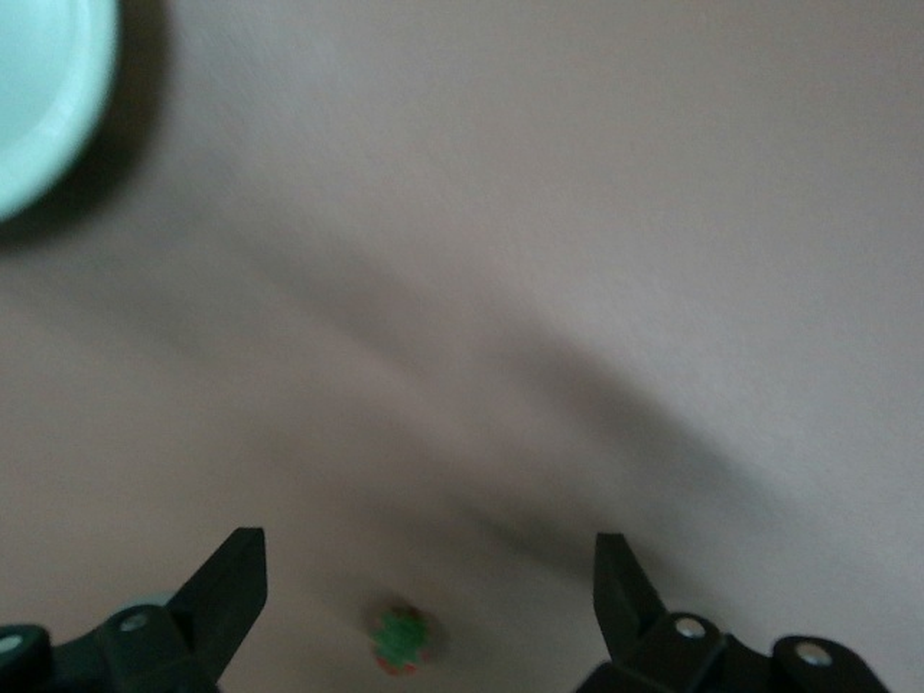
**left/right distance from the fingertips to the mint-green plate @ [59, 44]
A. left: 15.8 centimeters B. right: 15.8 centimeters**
A

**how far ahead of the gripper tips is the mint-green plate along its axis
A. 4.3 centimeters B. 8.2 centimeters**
B

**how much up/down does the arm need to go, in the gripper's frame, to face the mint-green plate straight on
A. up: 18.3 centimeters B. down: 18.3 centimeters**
A

